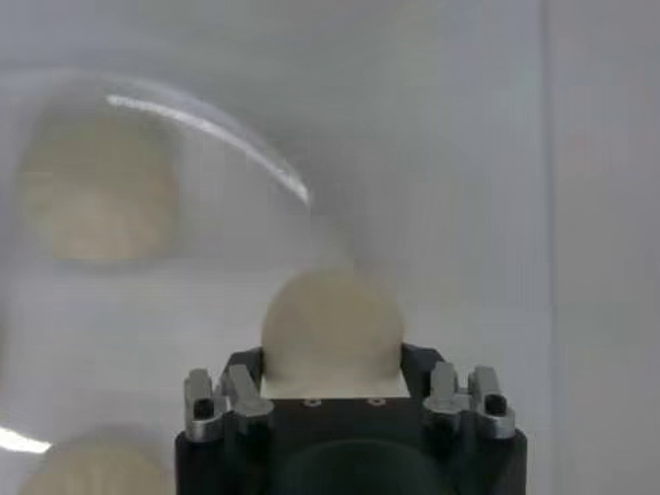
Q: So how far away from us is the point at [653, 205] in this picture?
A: 449 millimetres.
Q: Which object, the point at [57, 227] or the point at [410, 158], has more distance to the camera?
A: The point at [410, 158].
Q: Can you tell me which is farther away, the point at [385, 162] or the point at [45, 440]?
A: The point at [385, 162].
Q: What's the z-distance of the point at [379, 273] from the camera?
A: 333 millimetres.
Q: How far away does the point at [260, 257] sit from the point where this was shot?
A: 293 millimetres.
